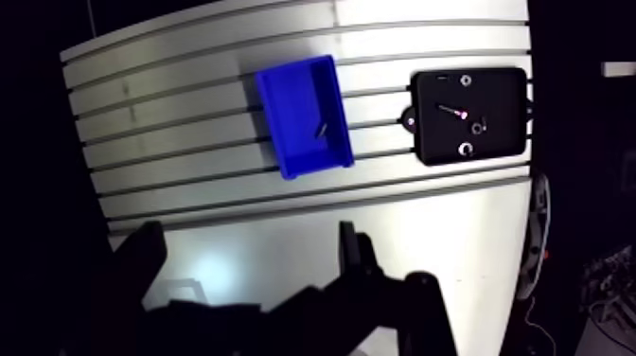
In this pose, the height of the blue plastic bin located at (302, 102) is 59 mm.
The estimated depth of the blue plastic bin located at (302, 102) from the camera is 533 mm.
